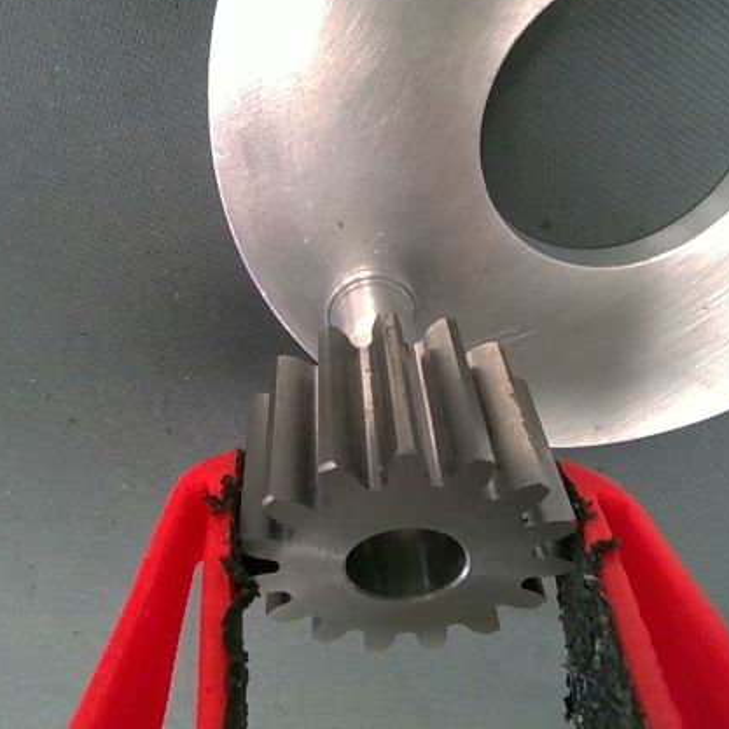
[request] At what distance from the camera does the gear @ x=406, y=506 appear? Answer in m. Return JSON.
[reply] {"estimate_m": 0.077}
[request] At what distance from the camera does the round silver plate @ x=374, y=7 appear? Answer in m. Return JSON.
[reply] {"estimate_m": 0.102}
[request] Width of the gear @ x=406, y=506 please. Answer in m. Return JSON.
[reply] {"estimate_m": 0.038}
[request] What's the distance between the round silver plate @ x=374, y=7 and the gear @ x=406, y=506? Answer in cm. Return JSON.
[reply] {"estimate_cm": 7.2}
